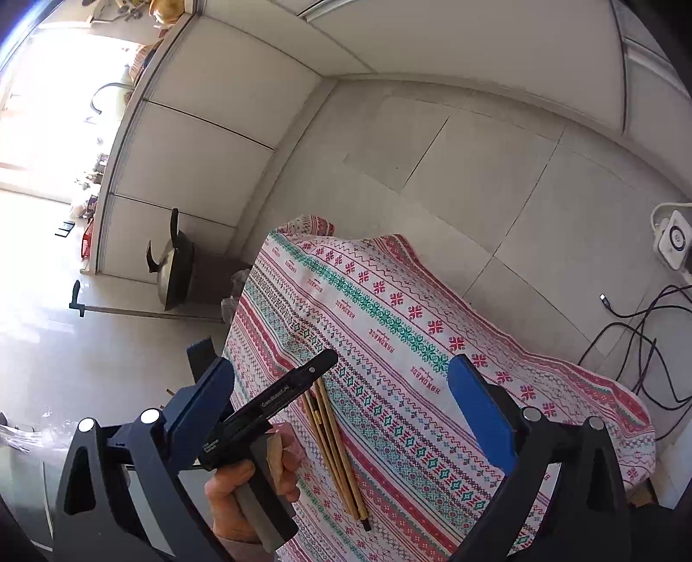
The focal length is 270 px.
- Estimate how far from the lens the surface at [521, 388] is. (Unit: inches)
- 7.1 in
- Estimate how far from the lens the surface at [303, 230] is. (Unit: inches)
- 23.4 in
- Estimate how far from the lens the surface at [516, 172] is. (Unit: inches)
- 16.6 in
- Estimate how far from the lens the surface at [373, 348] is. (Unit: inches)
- 11.7 in
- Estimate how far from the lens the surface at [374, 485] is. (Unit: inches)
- 10.0 in
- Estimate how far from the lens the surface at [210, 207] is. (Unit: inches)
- 40.8 in
